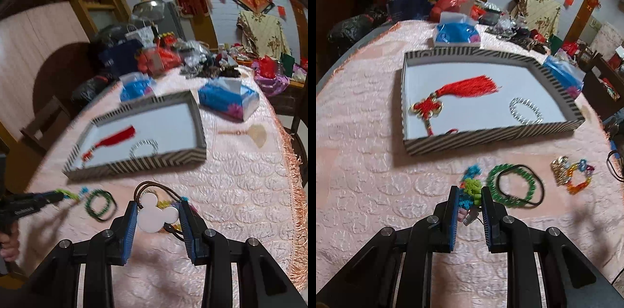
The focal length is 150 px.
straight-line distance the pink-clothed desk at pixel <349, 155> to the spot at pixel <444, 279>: 20.1 centimeters
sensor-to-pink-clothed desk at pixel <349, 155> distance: 16.2 centimeters
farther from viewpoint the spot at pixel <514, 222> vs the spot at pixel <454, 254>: the spot at pixel <454, 254>
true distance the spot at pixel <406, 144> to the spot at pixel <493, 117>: 13.9 centimeters
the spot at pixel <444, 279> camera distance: 12.0 centimeters
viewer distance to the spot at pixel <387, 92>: 22.5 centimeters
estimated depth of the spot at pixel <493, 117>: 23.1 centimeters
